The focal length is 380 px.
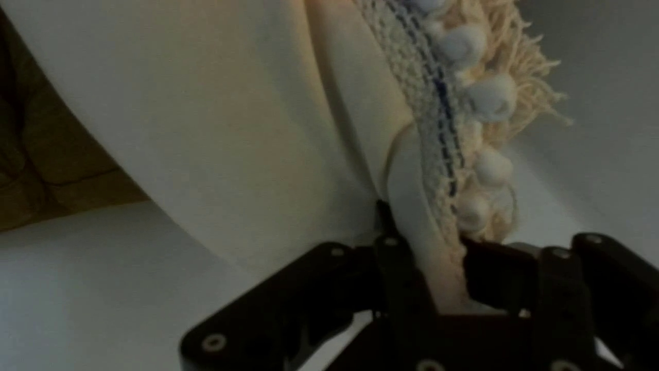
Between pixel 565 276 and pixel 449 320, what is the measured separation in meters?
0.042

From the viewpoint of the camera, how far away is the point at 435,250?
0.129 metres

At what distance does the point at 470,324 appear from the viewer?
3.61 inches

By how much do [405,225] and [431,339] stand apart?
0.205 feet

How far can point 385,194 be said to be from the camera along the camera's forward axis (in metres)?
0.147

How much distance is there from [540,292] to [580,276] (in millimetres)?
20

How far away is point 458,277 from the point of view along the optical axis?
0.111 metres

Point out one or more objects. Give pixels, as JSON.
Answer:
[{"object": "fringed pillow", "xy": [232, 129]}]

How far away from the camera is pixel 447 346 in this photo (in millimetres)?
77

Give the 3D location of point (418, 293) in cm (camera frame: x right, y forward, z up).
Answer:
(2.2, 9.4, -2.7)

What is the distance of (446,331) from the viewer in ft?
0.274

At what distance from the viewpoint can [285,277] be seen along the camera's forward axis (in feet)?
0.351

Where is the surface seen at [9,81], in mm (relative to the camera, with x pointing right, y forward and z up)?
(-458, 537, 150)

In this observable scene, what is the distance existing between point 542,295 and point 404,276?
0.035m

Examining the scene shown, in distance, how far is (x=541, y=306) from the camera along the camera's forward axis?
0.299 feet
